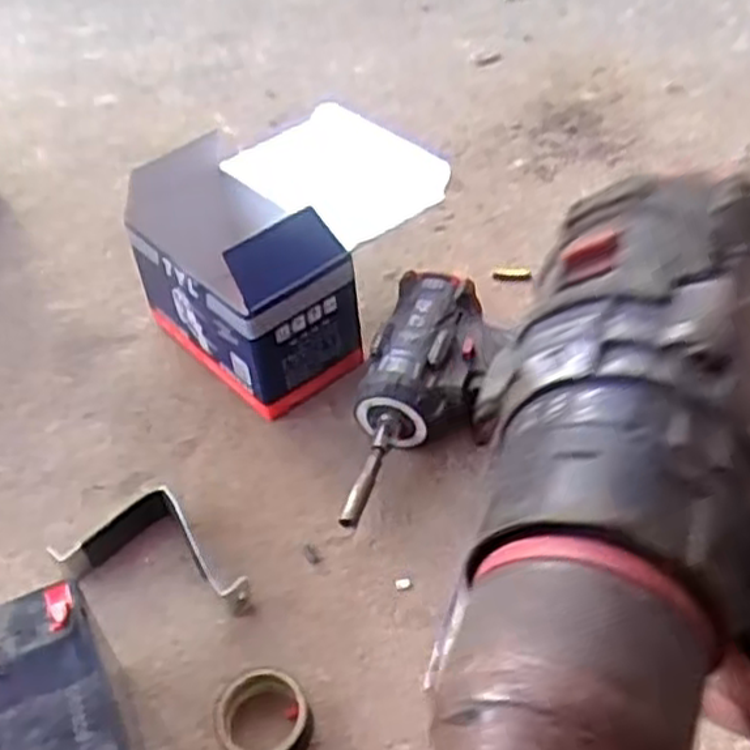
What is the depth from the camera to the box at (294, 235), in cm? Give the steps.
Edges: (338, 103), (204, 366)
Actual size parallel to the image plane: about 21.7 cm
Apparent size = sqrt((338 - 204)^2 + (366 - 103)^2) = 295 px
Focal length: about 920 px
Distance from the camera = focal length * actual size / apparent size = 920 * 21.7 / 295 = 67.7 cm
